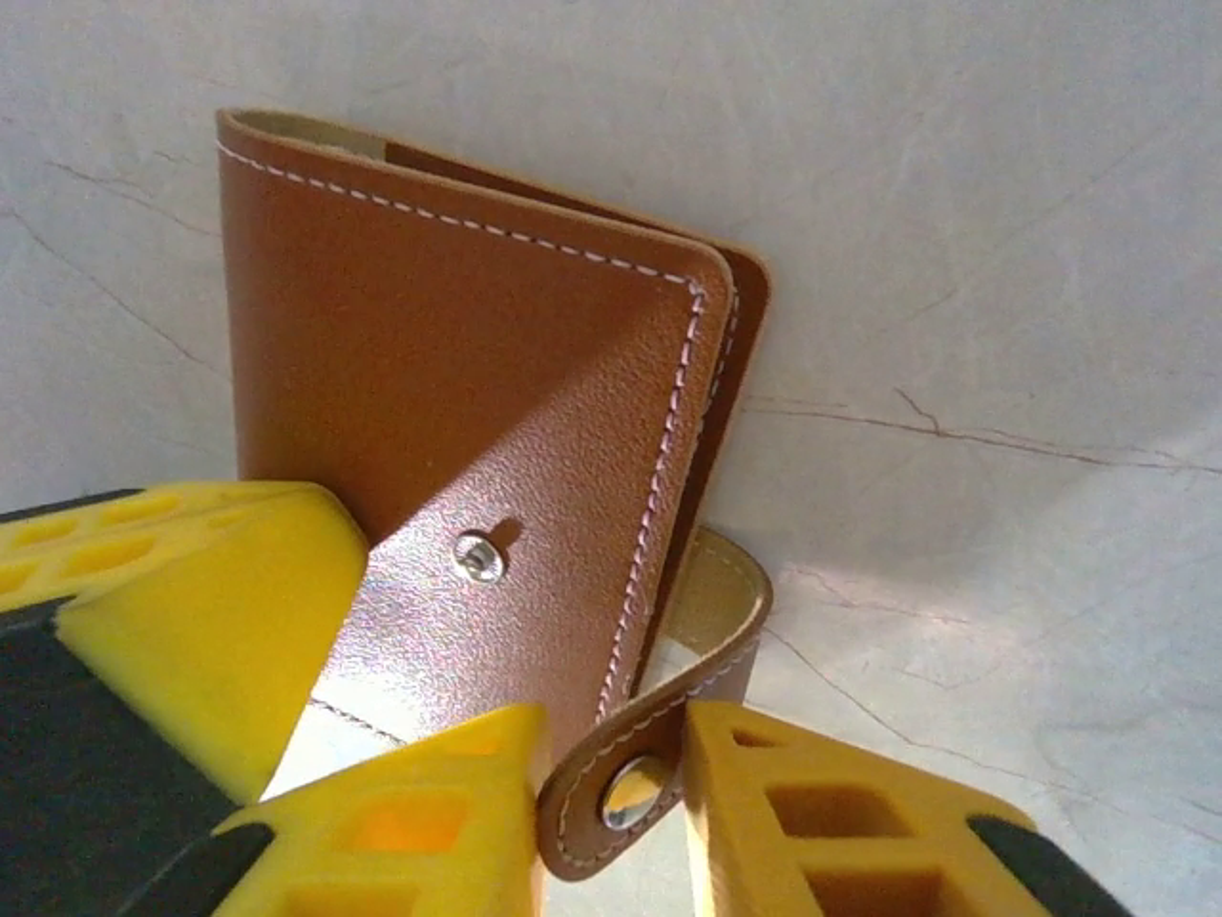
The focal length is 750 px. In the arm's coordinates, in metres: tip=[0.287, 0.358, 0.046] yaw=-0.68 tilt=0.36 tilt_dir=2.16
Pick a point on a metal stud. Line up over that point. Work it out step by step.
Metal stud: pixel (484, 556)
Going straight down, the gripper lands at: (614, 743)
Offset right in the image ≈ -0.024 m
Offset up in the image ≈ 0.015 m
Image right, in the arm's axes = (cos(yaw), sin(yaw)) = (cos(-0.68), sin(-0.68)) = (0.778, -0.629)
Image up, in the arm's axes = (-sin(yaw), cos(yaw)) = (0.629, 0.778)
Move = offset right × image right + offset up × image up = -0.024 × (0.778, -0.629) + 0.015 × (0.629, 0.778) = (-0.009, 0.027) m
Target = tip + move = (0.287, 0.358) + (-0.009, 0.027) = (0.278, 0.385) m
Distance to move = √((-0.009)² + 0.027²) = 0.028 m
Already lined up (within 0.02 m)? 0.028 ≥ 0.02, so no
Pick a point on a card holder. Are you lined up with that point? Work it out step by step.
Card holder: pixel (459, 344)
Going straight down, the gripper lands at: (614, 743)
Offset right in the image ≈ -0.024 m
Offset up in the image ≈ 0.047 m
Image right, in the arm's axes = (cos(yaw), sin(yaw)) = (cos(-0.68), sin(-0.68)) = (0.778, -0.629)
Image up, in the arm's axes = (-sin(yaw), cos(yaw)) = (0.629, 0.778)
Move = offset right × image right + offset up × image up = -0.024 × (0.778, -0.629) + 0.047 × (0.629, 0.778) = (0.011, 0.052) m
Target = tip + move = (0.287, 0.358) + (0.011, 0.052) = (0.298, 0.410) m
Distance to move = √(0.011² + 0.052²) = 0.053 m
Lined up (within 0.02 m)? 0.053 ≥ 0.02, so no
